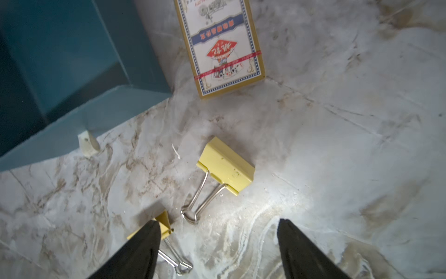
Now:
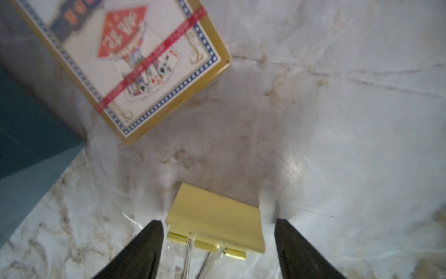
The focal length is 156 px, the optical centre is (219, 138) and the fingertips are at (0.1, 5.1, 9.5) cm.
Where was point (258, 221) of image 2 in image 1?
[252, 175]
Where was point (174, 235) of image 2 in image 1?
[200, 164]
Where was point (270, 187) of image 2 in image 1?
[265, 157]
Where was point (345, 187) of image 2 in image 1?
[309, 172]
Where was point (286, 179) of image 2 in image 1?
[276, 155]
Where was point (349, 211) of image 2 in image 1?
[308, 190]
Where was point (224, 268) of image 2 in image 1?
[219, 205]
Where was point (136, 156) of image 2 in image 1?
[195, 112]
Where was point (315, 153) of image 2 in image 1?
[296, 143]
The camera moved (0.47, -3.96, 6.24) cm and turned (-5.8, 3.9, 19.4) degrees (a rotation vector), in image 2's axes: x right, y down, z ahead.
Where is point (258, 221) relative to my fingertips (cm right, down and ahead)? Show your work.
In image 1: (252, 175)
Lens distortion: small
With the camera's turn undone = (252, 175) rotated by (5.8, -3.9, -19.4) degrees = (248, 148)
Shift in y = 148 − 221 = -73 px
Pixels from centre = 148 − 138 = 10 px
Depth = (focal length × move down − pixels from centre × move ahead) ÷ shift = (156 × (-3.96) − 10 × 6.24) ÷ (-73) = (-617.76 − 62.4) ÷ (-73) = -680.16 ÷ (-73) = 9.3 cm
Right of the camera ≈ 2.3 cm
Down from the camera ≈ 4.6 cm
From the fingertips = (right, down, depth) − fingertips = (2.3, 4.6, 9.3) − (0.1, 5.1, 9.5) = (2.2, -0.5, -0.2) cm
Between the fingers? maybe
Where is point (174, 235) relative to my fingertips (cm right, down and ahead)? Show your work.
In image 1: (200, 164)
Lens distortion: small
With the camera's turn undone = (200, 164) rotated by (5.8, -3.9, -19.4) degrees = (197, 155)
Shift in y = 155 − 235 = -80 px
Pixels from centre = 155 − 138 = 17 px
Depth = (focal length × move down − pixels from centre × move ahead) ÷ shift = (156 × (-3.96) − 17 × 6.24) ÷ (-80) = (-617.76 − 106.08) ÷ (-80) = -723.84 ÷ (-80) = 9.0 cm
Right of the camera ≈ -2.6 cm
Down from the camera ≈ 5.2 cm
From the fingertips = (right, down, depth) − fingertips = (-2.6, 5.2, 9.0) − (0.1, 5.1, 9.5) = (-2.7, 0.1, -0.5) cm
Between the fingers? maybe
